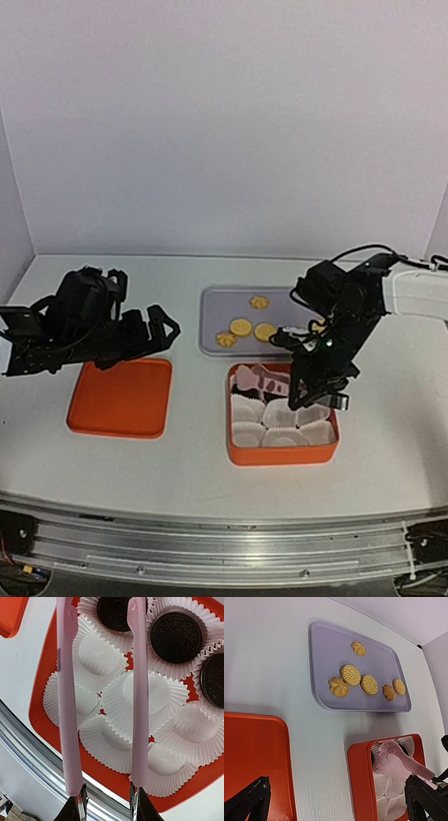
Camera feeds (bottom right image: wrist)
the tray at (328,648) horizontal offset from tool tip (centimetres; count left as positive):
+2
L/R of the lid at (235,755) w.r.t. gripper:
left
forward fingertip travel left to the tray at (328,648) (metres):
0.30
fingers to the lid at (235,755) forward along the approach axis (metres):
0.07
